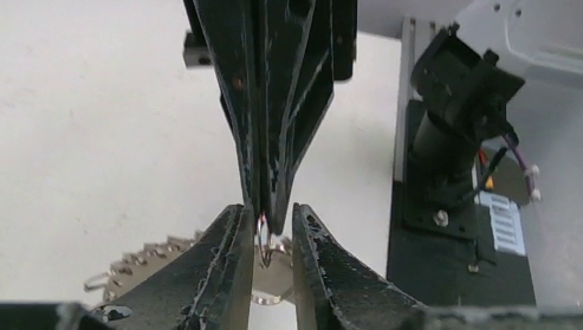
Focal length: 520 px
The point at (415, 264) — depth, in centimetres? Close to 45.8 centimetres.
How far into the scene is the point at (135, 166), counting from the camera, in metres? The depth is 0.500 metres.
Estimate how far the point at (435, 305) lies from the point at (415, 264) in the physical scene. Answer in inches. Somewhere around 1.6 inches.
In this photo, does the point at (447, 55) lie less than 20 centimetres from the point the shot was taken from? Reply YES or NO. NO
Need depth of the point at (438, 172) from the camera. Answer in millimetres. 516 millimetres.
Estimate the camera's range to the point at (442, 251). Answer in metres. Close to 0.471 metres.
